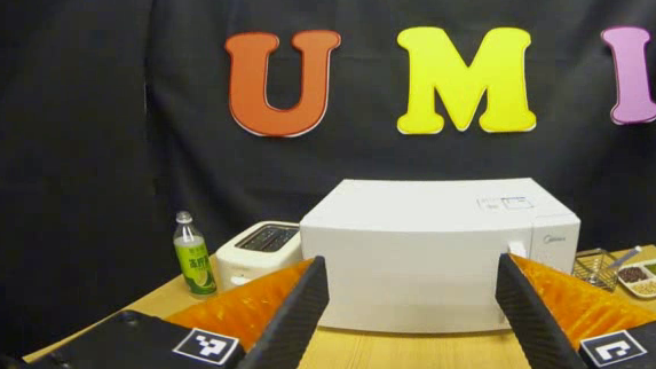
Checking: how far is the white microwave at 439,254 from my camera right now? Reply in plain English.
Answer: Roughly 47.6cm from the viewpoint.
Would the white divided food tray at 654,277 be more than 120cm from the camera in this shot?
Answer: nope
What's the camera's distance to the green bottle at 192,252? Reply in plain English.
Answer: Roughly 64.1cm from the viewpoint.
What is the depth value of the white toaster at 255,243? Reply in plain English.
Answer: 63.0cm from the camera.
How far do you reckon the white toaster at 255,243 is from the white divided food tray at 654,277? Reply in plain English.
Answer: Somewhere around 75.5cm.
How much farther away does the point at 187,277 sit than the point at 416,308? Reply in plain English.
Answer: About 13.5cm.
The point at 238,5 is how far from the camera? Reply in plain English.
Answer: The camera is 85.3cm from the point at 238,5.
